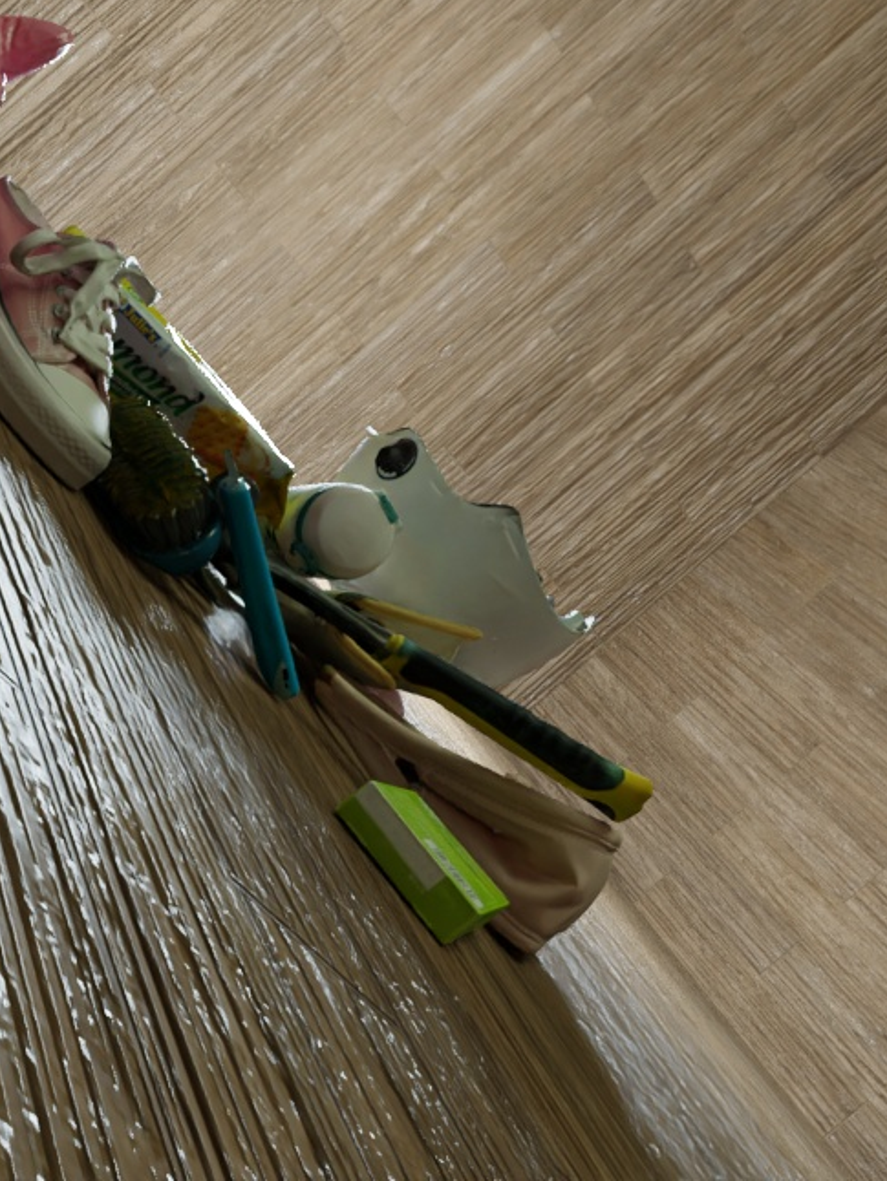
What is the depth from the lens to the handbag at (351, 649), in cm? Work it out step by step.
Edges: (221, 586), (408, 649)
Actual size parallel to the image plane ≈ 14.0 cm
Apparent size = √((408 − 221)² + (649 − 586)²) = 197 px
Focal length ≈ 1680 px
Depth = focal length × actual size ÷ apparent size = 1680 × 14.0 ÷ 197 = 119.4 cm
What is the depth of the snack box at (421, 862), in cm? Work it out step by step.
Edges: (362, 785), (478, 926)
Actual size parallel to the image plane ≈ 9.6 cm
Apparent size = √((478 − 362)² + (926 − 785)²) = 183 px
Depth = focal length × actual size ÷ apparent size = 1680 × 9.6 ÷ 183 = 88.1 cm
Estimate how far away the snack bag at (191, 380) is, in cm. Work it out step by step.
Edges: (116, 312), (278, 525)
Actual size parallel to the image plane ≈ 18.1 cm
Apparent size = √((278 − 116)² + (525 − 312)²) = 268 px
Depth = focal length × actual size ÷ apparent size = 1680 × 18.1 ÷ 268 = 113.5 cm
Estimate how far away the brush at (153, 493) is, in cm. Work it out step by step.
Edges: (110, 398), (220, 543)
Actual size parallel to the image plane ≈ 10.1 cm
Apparent size = √((220 − 110)² + (543 − 398)²) = 182 px
Depth = focal length × actual size ÷ apparent size = 1680 × 10.1 ÷ 182 = 93.2 cm
